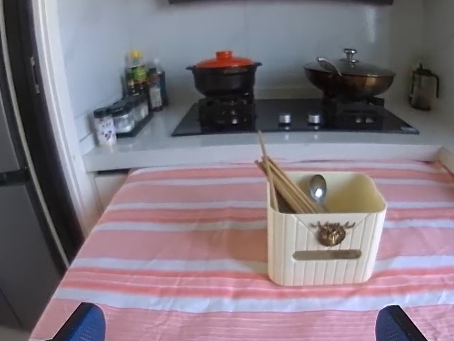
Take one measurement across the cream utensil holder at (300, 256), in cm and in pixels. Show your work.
Actual size ≈ 15.6 cm
Opposite edges: (267, 228), (382, 228)
Size in the image = 382 - 267 = 115 px
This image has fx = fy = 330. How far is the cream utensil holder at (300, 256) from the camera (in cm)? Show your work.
Distance from the camera = focal length * actual size / size in the image = 330 * 15.6 / 115 = 44.8 cm
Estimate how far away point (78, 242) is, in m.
0.914
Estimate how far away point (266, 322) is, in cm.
40.9
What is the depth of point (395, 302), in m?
0.415
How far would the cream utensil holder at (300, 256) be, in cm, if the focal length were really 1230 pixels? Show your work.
Distance from the camera = focal length * actual size / size in the image = 1230 * 15.6 / 115 = 166.9 cm
